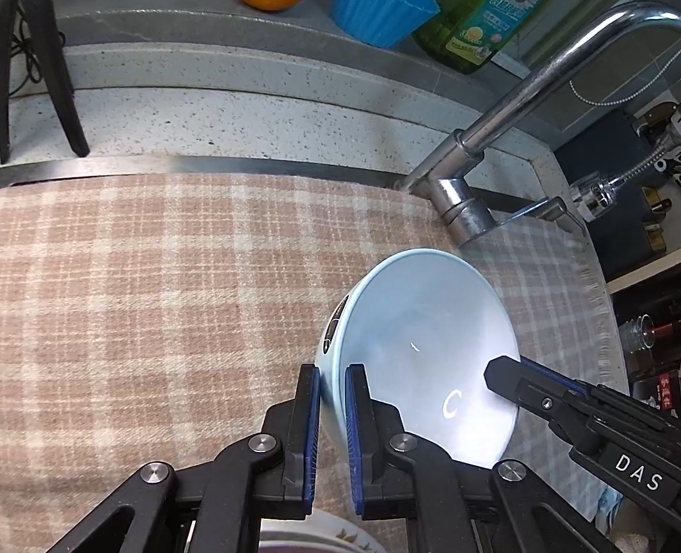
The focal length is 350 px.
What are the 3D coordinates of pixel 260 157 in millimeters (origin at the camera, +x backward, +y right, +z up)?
(-300, -72, 108)

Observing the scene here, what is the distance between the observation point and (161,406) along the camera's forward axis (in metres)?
0.169

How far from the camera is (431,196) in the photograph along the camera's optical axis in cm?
30.9

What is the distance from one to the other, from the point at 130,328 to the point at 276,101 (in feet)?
0.898

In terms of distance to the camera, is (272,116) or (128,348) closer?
(128,348)

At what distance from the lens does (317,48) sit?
301 mm

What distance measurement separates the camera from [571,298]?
397mm

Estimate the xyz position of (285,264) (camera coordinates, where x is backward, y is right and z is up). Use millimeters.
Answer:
(-238, -37, 8)

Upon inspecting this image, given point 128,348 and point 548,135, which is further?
point 548,135

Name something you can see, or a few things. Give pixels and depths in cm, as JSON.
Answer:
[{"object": "checked cloth", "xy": [111, 304], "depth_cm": 17.6}, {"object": "faucet", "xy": [465, 207], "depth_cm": 28.7}, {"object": "pale blue bowl", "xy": [419, 361], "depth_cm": 16.9}]

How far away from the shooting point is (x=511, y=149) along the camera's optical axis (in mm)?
505

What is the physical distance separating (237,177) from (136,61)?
170 millimetres

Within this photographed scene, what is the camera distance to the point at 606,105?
0.402 m

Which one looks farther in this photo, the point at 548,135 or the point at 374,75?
the point at 548,135

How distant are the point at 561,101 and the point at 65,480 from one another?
2.541 ft

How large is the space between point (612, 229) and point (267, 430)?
0.617 metres

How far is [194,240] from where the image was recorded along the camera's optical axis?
0.216 metres

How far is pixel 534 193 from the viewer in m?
0.506
